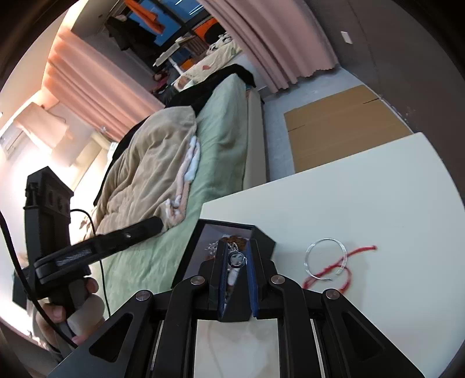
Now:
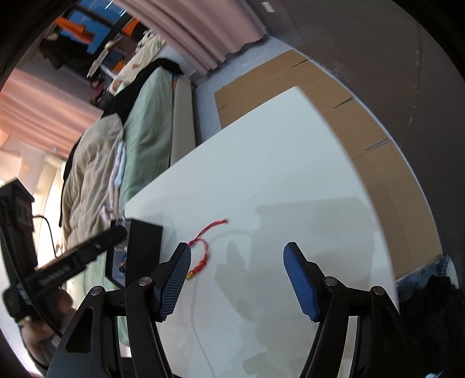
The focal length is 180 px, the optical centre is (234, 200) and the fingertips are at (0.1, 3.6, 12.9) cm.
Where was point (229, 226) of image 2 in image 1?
[377, 254]
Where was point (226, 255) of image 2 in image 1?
[375, 286]
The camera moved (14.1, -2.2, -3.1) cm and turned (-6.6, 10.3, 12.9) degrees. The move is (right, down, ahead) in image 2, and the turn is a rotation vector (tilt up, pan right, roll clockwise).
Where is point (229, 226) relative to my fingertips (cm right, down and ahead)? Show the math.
Match in image 1: (377, 254)
Lens distortion: too large to triangulate
Estimated depth ≈ 20.2 cm
Right of the camera = (x − centre x) × depth / focal length = (229 − 234) × 20.2 / 180 = -0.6 cm
Down from the camera = (y − centre y) × depth / focal length = (226 − 200) × 20.2 / 180 = 2.9 cm
From the fingertips = (right, down, depth) − fingertips = (-0.6, 2.9, 20.2) − (0.1, 3.6, 12.9) = (-0.7, -0.7, 7.3) cm
Is that point where the fingertips would close? no
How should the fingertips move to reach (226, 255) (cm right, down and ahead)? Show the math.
Match in image 1: (375, 286)
Lens distortion: too large to triangulate
Estimated depth ≈ 19.4 cm
Right of the camera ≈ -1.0 cm
Down from the camera ≈ 6.1 cm
From the fingertips = (right, down, depth) − fingertips = (-1.0, 6.1, 19.4) − (0.1, 3.6, 12.9) = (-1.1, 2.5, 6.5) cm
Is that point where the fingertips would close? no
